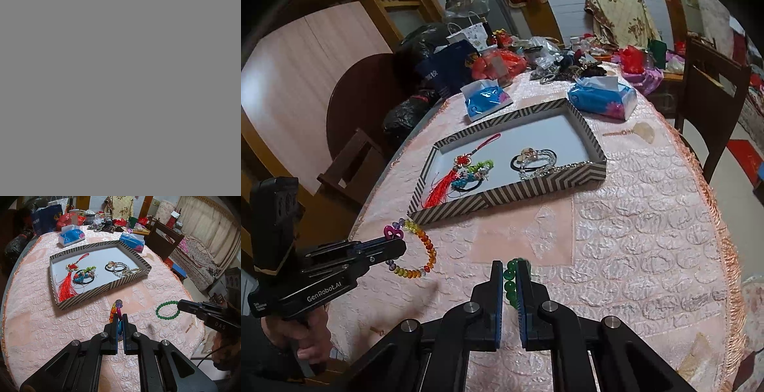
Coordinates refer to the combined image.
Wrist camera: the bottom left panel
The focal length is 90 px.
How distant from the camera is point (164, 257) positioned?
78.6 cm

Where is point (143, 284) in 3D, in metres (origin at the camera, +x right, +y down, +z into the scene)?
(0.083, -0.034, 0.313)

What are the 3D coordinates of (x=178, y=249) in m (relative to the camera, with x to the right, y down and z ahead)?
(1.647, -1.271, 1.959)

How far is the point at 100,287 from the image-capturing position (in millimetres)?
232

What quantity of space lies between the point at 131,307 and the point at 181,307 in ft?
0.458

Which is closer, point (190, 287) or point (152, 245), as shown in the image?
point (152, 245)

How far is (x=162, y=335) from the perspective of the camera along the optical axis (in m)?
0.224

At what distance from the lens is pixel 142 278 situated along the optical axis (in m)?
0.331

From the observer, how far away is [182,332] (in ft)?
0.776

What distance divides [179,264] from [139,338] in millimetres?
2713

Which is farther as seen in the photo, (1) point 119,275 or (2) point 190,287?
(2) point 190,287

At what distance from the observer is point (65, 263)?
298mm

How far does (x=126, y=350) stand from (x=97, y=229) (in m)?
0.728

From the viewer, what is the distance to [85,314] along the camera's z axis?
0.220 meters

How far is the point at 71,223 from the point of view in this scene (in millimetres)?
462

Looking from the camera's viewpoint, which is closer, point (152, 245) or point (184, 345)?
point (184, 345)

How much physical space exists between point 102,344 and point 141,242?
0.475m
